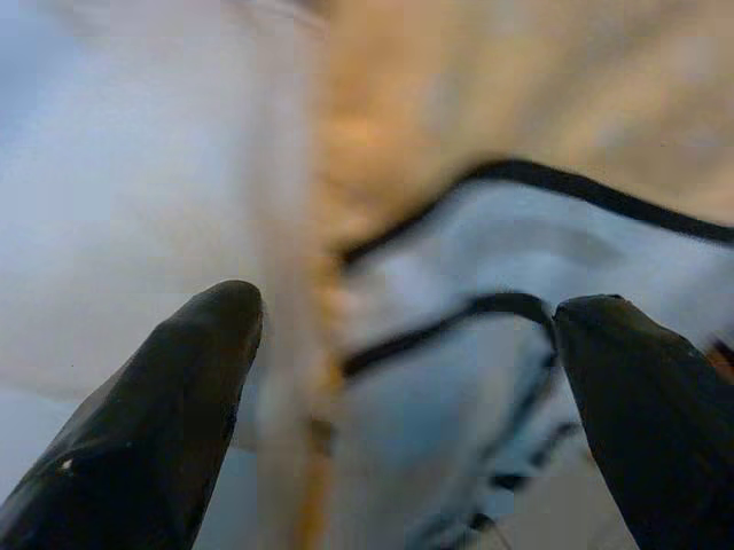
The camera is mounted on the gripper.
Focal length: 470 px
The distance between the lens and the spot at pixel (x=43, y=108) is 3.6 inches.
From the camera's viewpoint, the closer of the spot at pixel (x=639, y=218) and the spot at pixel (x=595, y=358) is the spot at pixel (x=595, y=358).
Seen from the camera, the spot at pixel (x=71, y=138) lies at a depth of 3.6 inches.
